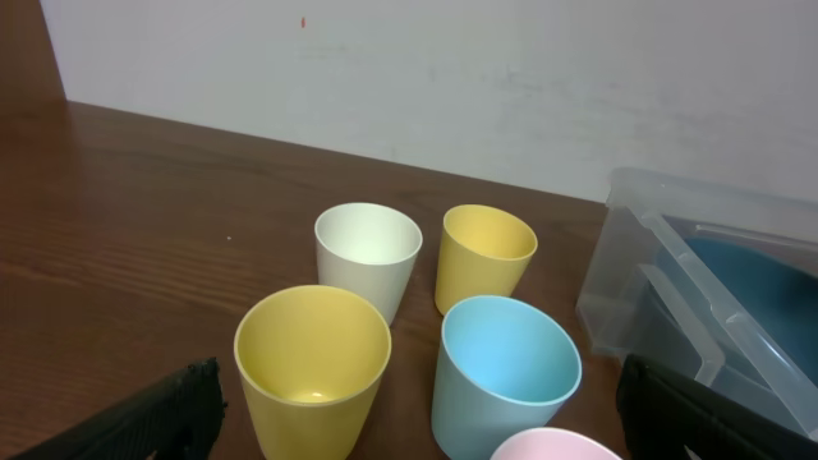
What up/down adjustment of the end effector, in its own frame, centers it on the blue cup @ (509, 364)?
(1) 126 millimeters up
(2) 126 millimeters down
2

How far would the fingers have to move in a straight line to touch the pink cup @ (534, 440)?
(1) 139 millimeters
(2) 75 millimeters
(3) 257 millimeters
1

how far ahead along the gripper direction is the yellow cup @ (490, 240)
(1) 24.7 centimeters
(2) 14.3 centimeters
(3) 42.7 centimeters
1

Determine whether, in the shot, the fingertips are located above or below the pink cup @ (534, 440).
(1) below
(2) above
2

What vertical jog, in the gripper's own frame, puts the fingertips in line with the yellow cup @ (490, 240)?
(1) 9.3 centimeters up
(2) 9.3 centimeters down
2

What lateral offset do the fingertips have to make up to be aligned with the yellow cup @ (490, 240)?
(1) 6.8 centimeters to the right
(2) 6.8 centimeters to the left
1

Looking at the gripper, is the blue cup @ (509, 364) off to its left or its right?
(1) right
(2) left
1

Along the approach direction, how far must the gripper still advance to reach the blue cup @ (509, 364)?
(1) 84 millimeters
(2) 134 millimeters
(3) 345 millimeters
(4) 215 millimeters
2

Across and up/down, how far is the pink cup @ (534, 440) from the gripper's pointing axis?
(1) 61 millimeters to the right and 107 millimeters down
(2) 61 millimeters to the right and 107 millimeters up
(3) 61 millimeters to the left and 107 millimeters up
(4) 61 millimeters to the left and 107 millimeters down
1

